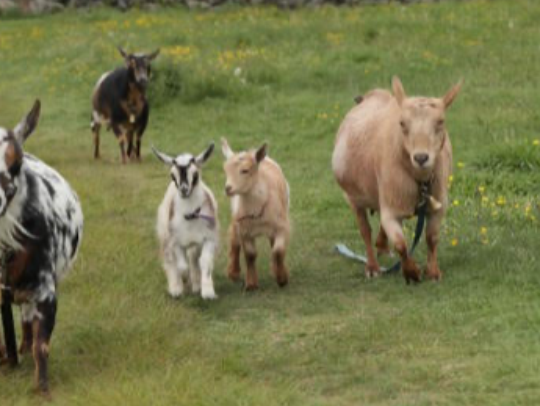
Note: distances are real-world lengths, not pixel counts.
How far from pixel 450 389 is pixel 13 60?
22.9 meters

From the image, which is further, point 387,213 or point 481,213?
point 481,213

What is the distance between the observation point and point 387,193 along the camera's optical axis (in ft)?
34.2

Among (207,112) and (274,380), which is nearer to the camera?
(274,380)

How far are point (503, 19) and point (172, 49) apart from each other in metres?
7.36

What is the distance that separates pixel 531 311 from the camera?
8.92m

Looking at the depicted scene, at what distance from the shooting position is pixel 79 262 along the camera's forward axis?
37.2 ft

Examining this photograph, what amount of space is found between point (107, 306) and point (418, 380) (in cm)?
292

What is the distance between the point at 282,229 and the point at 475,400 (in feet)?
11.8

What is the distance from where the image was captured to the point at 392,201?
10.4 metres

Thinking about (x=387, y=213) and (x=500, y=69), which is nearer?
(x=387, y=213)

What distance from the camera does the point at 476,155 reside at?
14.9 metres

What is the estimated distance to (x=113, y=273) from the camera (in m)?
11.0

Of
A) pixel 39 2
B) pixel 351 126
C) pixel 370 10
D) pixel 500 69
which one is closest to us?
pixel 351 126

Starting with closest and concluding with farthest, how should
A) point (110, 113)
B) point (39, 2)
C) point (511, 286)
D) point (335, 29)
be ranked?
point (511, 286)
point (110, 113)
point (335, 29)
point (39, 2)

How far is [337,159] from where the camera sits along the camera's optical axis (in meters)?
11.5

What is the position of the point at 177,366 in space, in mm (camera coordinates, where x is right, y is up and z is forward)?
(-594, -1047, 8114)

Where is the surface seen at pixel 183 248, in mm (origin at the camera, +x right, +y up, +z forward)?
(-705, -372, 10333)

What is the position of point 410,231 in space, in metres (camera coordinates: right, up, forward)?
(1.36, -0.27, 12.22)

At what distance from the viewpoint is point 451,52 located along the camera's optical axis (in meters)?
23.7

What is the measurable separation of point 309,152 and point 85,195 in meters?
3.38

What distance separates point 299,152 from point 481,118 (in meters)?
2.61

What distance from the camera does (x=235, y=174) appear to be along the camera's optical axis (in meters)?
10.3
